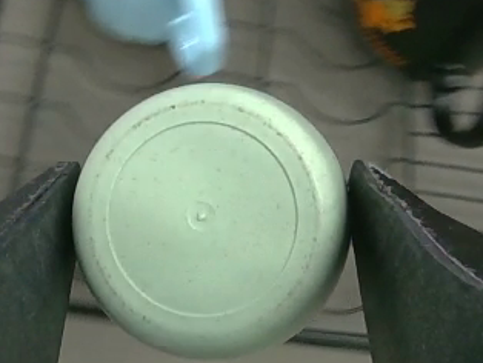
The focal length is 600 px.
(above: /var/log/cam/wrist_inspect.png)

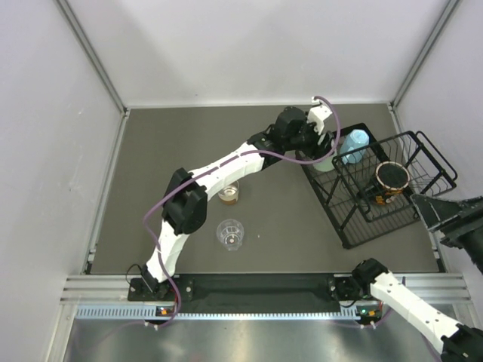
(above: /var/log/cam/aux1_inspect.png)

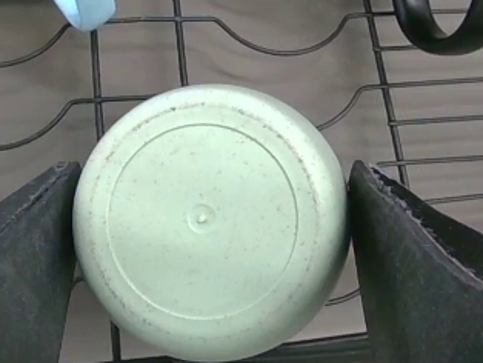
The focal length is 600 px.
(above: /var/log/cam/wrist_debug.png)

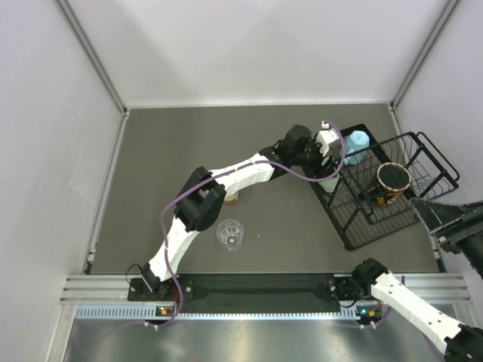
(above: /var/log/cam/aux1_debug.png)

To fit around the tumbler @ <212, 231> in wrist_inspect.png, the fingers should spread 5.5 cm.
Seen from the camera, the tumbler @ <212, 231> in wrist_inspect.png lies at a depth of 11.8 cm.
